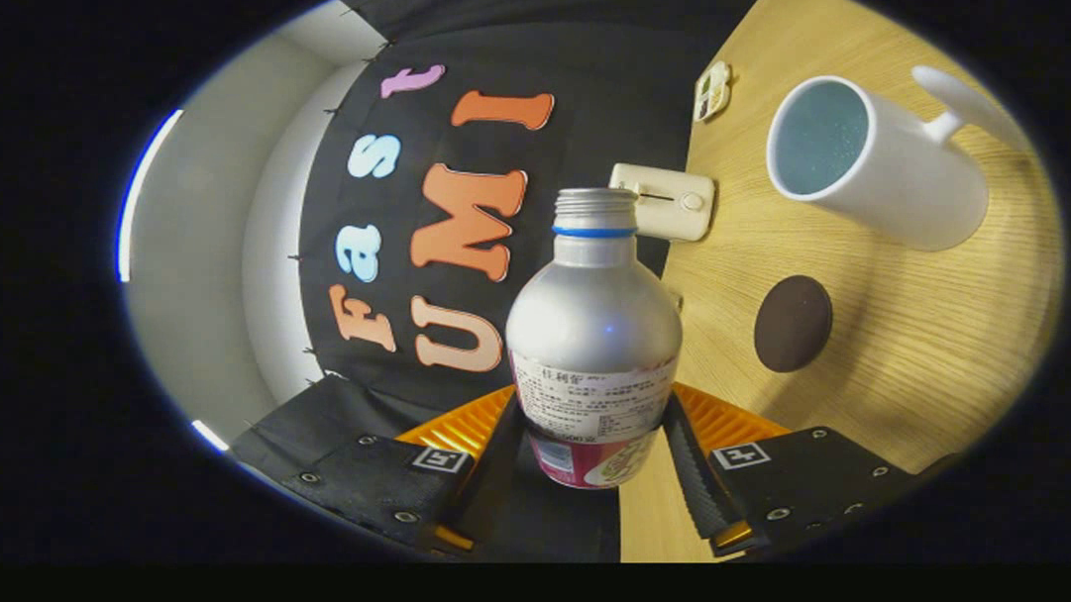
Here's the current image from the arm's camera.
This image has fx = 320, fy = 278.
Q1. the bottle, width
No need to be exact.
A1. About 6 centimetres.

Q2. What's the camera depth reading for the dark round coaster? No need to be exact.
A2. About 24 centimetres.

Q3. What's the depth of the bottle in this frame? No need to be exact.
A3. About 10 centimetres.

